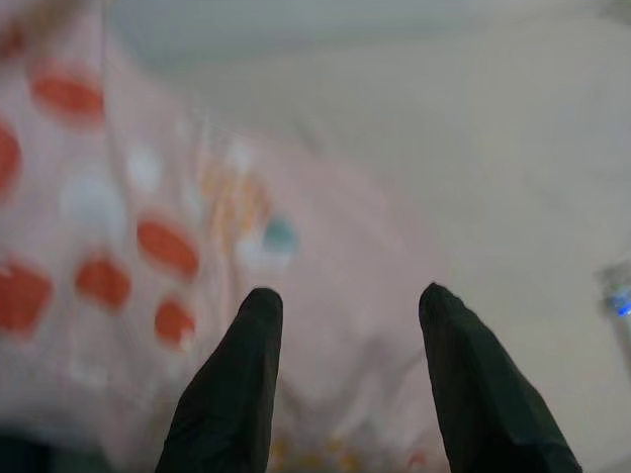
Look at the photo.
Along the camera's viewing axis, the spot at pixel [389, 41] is 0.83 meters out.
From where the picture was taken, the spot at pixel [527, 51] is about 0.82 meters away.
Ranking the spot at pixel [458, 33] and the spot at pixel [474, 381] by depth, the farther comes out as the spot at pixel [458, 33].
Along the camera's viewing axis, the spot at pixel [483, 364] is 0.07 meters out.
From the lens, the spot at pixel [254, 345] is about 0.08 meters away.
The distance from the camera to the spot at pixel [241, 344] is 0.08 meters.
